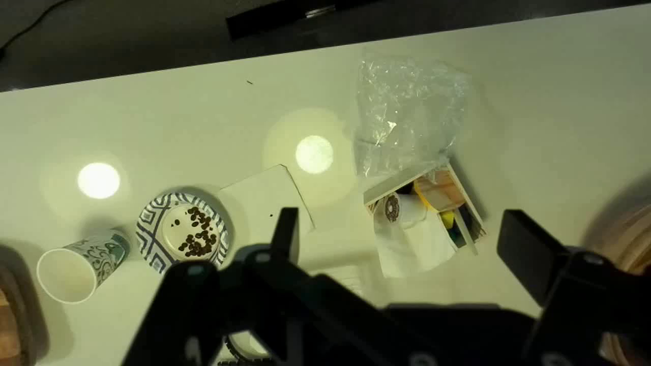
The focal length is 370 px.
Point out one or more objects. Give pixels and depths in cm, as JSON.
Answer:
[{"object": "cup", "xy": [104, 257], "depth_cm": 56.4}, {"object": "small box", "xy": [376, 192], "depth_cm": 54.2}, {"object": "crinkled plastic bag", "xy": [412, 112], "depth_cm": 53.8}, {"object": "bowl", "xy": [153, 223], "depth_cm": 61.3}]

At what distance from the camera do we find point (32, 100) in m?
0.596

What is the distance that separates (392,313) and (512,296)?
61.5cm

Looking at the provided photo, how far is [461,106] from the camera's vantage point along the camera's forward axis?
0.543 metres

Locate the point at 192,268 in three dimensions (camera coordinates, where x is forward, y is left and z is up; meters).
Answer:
(0.106, 0.039, -0.024)

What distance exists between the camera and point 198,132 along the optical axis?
1.926 ft

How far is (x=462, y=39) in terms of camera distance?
0.526 meters

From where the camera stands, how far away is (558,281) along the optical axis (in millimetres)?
99

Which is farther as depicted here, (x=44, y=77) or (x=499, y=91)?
(x=44, y=77)

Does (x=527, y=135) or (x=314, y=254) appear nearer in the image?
(x=527, y=135)

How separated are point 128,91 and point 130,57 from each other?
36.87 inches

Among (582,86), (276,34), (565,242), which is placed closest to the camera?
(582,86)

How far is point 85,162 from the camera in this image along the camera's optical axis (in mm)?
615

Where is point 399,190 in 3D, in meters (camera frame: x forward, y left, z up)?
(0.541, -0.103, -0.009)

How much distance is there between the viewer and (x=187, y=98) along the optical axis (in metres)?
0.575

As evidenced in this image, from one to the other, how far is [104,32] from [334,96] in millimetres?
1210

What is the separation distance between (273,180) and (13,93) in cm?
43.6

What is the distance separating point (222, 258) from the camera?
621mm
